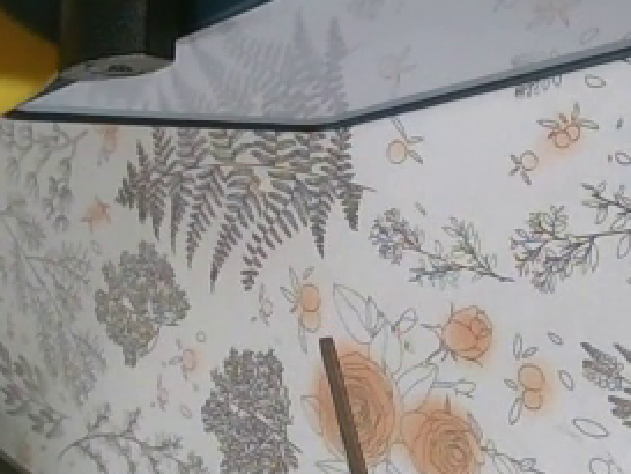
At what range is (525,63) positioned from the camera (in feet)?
0.808

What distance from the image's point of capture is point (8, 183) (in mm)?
511

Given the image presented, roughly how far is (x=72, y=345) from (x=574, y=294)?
0.287 m

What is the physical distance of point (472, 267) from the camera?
0.280 meters

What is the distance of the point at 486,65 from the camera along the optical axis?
0.803ft

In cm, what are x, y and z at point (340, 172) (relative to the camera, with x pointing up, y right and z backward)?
(2.3, 0.9, -32.1)

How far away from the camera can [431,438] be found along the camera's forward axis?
29.3 cm

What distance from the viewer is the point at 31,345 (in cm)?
49.5

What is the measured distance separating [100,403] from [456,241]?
0.757 feet

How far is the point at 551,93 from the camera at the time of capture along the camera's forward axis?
258 mm

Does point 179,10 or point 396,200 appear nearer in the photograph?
point 179,10

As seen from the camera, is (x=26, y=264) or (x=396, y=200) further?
(x=26, y=264)

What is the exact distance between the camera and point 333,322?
1.068 feet

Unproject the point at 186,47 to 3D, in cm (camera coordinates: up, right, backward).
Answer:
(3.8, -2.6, -18.5)

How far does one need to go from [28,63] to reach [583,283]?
0.512 ft

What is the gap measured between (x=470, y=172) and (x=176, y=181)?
0.515 feet

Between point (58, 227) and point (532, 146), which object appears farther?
point (58, 227)

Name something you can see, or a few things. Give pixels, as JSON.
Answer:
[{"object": "key", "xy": [357, 458]}]
